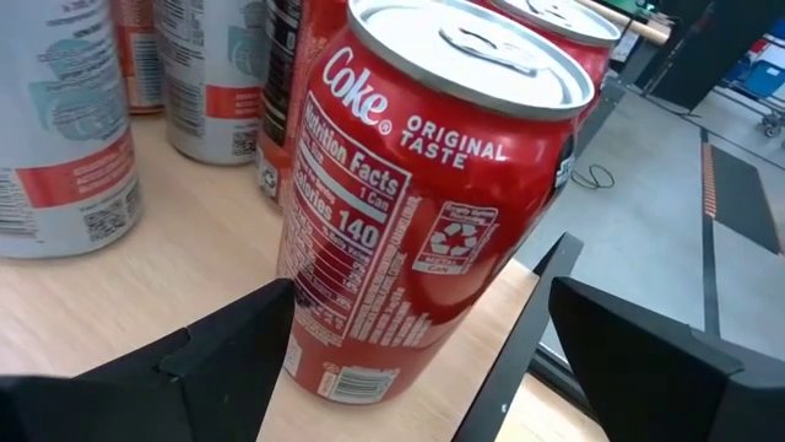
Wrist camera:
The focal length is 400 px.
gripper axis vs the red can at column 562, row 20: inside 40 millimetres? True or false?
false
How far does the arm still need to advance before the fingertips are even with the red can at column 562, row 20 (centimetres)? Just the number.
4.4
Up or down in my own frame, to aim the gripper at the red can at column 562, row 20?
up
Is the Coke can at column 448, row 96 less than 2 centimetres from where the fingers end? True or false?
false
